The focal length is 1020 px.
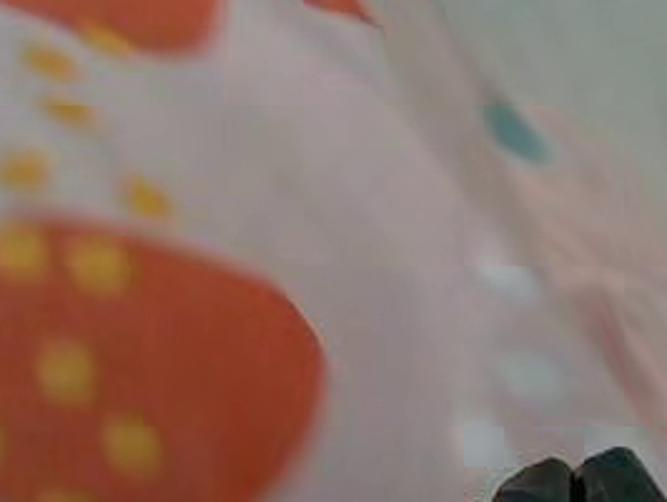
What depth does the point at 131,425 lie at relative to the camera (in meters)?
0.162

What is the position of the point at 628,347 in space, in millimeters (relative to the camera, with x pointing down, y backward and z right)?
(35, -361, 107)

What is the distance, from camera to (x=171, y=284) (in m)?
0.167

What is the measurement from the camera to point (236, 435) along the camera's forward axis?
0.526ft

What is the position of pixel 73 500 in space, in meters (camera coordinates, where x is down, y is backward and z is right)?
(0.039, -0.160, -0.040)

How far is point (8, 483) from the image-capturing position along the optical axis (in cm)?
15.9

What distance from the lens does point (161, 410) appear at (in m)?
0.162

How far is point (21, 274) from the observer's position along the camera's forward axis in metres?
0.159

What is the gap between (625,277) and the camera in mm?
424

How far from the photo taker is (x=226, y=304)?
6.65 inches

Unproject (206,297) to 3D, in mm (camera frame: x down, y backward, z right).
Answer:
(8, -169, -20)

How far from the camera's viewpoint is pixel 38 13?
186 mm
